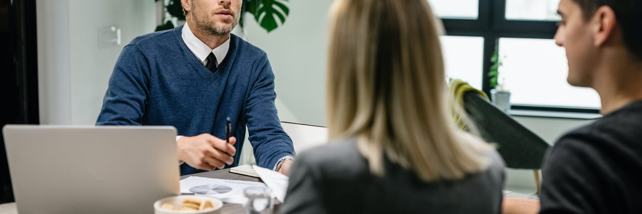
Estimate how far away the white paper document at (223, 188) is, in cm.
157.3
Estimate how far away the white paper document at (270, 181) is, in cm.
157.8
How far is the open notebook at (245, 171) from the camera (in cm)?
180.2
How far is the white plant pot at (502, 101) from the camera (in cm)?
410.5
